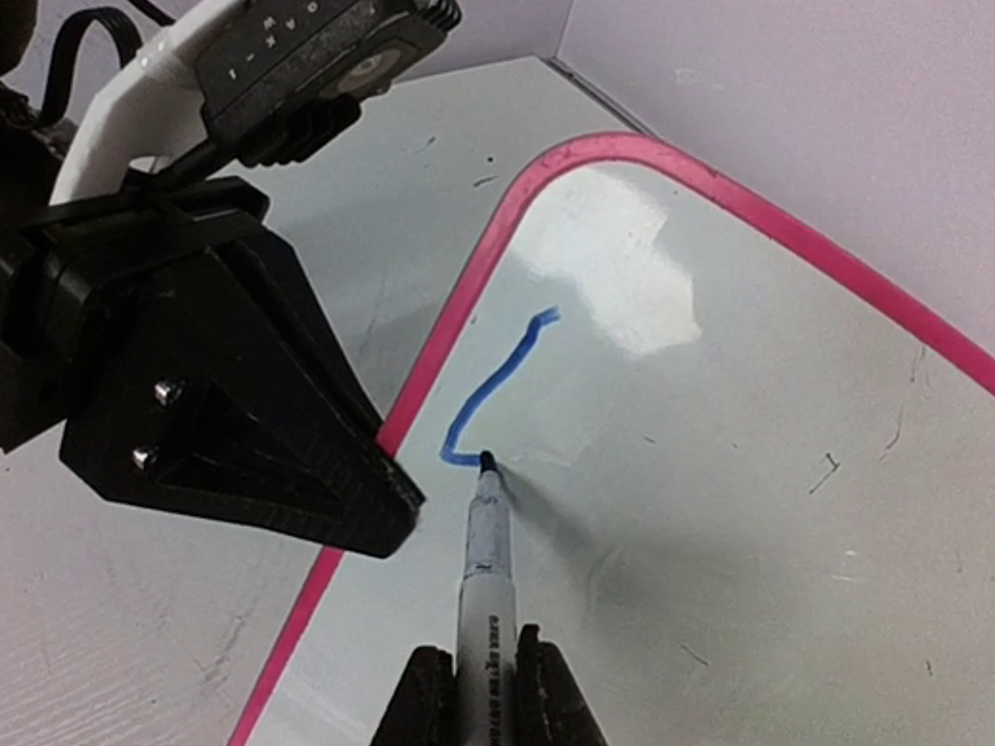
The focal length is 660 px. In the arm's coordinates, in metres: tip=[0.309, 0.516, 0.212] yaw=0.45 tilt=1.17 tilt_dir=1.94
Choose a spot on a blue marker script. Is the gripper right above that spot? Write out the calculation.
Blue marker script: pixel (467, 460)
Going straight down, the gripper lands at: (496, 669)
Gap right in the picture ≈ -0.002 m
Gap up in the picture ≈ 0.050 m
Picture right, in the arm's axes = (cos(yaw), sin(yaw)) = (cos(0.45), sin(0.45)) = (0.900, 0.435)
Picture up, in the arm's axes = (-sin(yaw), cos(yaw)) = (-0.435, 0.900)
Move = gap right × picture right + gap up × picture up = -0.002 × (0.900, 0.435) + 0.050 × (-0.435, 0.900) = (-0.024, 0.044) m
Goal = tip + move = (0.309, 0.516) + (-0.024, 0.044) = (0.285, 0.560) m
Length of the move = √((-0.024)² + 0.044²) = 0.050 m
Lined up (within 0.02 m)? 0.050 ≥ 0.02, so no
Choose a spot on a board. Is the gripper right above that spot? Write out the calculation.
Board: pixel (812, 536)
Going straight down, the gripper lands at: (496, 669)
Gap right in the picture ≈ 0.065 m
Gap up in the picture ≈ 0.023 m
Picture right, in the arm's axes = (cos(yaw), sin(yaw)) = (cos(0.45), sin(0.45)) = (0.900, 0.435)
Picture up, in the arm's axes = (-sin(yaw), cos(yaw)) = (-0.435, 0.900)
Move = gap right × picture right + gap up × picture up = 0.065 × (0.900, 0.435) + 0.023 × (-0.435, 0.900) = (0.048, 0.049) m
Goal = tip + move = (0.309, 0.516) + (0.048, 0.049) = (0.357, 0.565) m
Length of the move = √(0.048² + 0.049²) = 0.069 m
Lined up (within 0.02 m)? 0.069 ≥ 0.02, so no
